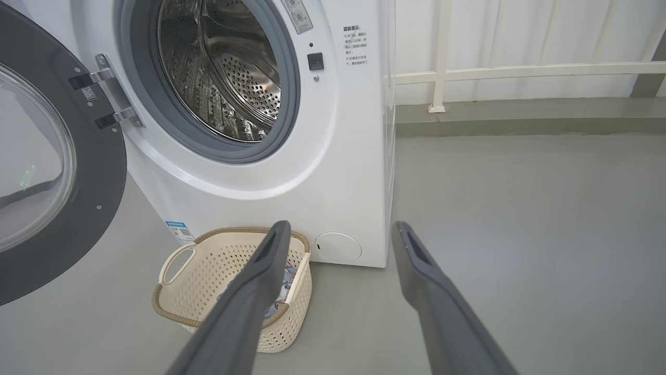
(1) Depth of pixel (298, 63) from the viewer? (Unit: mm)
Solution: 368 mm
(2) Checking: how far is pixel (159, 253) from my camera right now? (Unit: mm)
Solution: 759 mm
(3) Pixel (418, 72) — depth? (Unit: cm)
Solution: 107.6 cm
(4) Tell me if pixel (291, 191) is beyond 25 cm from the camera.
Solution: yes
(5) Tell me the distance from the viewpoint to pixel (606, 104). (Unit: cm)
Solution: 98.1 cm
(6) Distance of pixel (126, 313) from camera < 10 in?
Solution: no
